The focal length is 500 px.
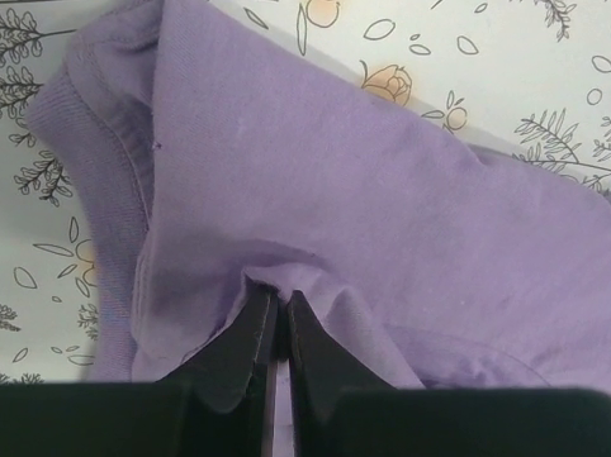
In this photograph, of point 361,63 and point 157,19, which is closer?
point 157,19

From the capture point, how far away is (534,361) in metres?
0.24

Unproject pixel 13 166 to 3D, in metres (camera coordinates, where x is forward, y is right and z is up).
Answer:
(0.135, -0.082, 0.017)

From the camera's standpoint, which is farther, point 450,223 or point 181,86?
point 450,223

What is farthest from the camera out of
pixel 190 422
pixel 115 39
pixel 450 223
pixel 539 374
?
pixel 539 374

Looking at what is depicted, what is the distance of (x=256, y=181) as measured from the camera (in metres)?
0.15

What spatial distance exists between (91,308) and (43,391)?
14.2cm

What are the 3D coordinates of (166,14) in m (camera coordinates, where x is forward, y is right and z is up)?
(0.124, -0.035, 0.054)

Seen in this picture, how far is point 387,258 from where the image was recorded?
0.18 m

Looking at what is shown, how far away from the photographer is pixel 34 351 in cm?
16.5

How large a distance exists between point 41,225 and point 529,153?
0.553ft

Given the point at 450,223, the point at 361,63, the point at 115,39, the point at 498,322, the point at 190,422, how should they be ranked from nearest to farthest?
the point at 190,422, the point at 115,39, the point at 361,63, the point at 450,223, the point at 498,322

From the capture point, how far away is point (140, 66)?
0.13 meters

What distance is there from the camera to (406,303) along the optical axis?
7.76 inches

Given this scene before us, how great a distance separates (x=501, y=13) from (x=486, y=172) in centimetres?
5.1

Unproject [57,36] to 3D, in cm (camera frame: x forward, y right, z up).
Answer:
(12.4, -6.3, 4.9)

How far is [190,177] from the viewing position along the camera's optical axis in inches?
5.72

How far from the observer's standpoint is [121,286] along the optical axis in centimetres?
16.1

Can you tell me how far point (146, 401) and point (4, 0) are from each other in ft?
0.40

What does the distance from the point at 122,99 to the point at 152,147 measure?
0.01 m

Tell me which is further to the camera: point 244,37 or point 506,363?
point 506,363

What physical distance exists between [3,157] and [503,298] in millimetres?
192

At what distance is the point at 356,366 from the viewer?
0.09 m
